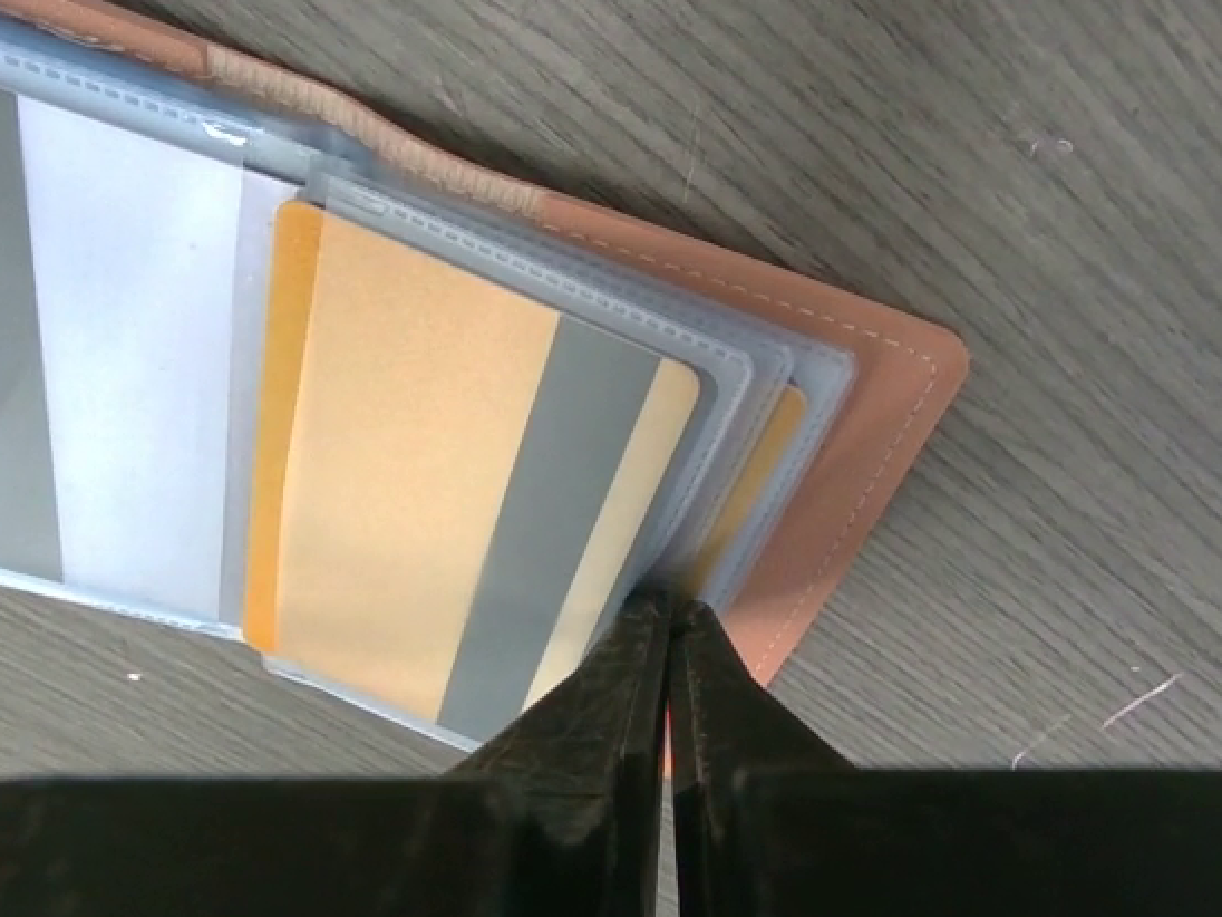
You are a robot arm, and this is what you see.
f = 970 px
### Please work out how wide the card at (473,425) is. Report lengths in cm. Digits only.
5.5

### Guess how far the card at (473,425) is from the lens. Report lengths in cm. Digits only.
12.8

